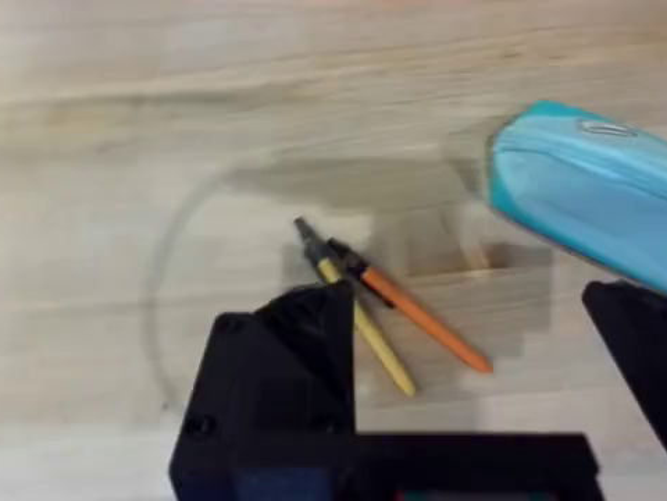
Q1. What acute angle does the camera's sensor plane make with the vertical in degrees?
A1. approximately 87°

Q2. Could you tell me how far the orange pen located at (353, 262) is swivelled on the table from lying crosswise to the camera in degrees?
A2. approximately 39°

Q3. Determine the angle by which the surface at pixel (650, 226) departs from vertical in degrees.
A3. approximately 22°

